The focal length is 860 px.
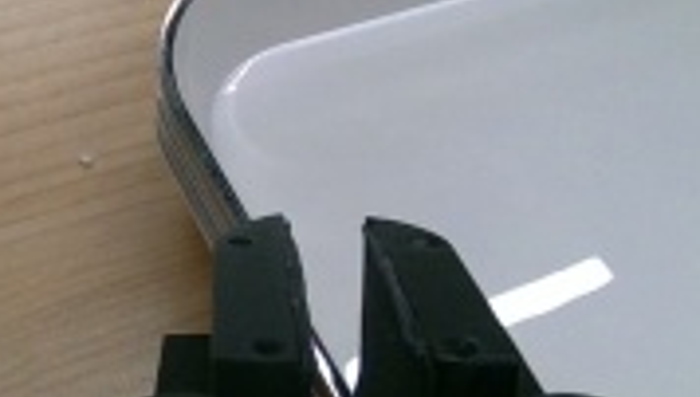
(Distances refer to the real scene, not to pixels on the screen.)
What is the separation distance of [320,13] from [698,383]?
0.10m

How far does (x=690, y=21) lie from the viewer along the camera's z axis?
0.20 meters

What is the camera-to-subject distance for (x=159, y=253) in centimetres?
14.6

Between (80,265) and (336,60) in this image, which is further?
(336,60)

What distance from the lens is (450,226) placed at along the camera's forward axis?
15.3 cm

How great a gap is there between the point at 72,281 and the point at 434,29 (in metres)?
0.09

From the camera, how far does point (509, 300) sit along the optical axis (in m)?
0.14

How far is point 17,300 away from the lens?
0.13 m

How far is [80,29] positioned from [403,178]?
74 mm

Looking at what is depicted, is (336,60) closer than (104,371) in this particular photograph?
No

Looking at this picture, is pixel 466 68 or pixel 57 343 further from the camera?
pixel 466 68

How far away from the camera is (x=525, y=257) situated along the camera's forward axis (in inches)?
5.94

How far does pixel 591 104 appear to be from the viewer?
0.582 ft

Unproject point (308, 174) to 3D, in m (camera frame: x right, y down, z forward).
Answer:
(-0.008, -0.004, 0.152)

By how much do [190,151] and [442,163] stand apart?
5.9cm

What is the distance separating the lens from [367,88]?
170 mm

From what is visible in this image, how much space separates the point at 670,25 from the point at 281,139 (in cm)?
9.2

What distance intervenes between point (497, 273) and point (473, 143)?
3.0 centimetres

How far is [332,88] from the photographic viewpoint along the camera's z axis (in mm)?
168

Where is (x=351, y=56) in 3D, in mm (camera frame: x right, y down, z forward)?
(0, -28, 173)

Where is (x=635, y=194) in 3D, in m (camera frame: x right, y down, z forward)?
(0.052, 0.000, 0.166)
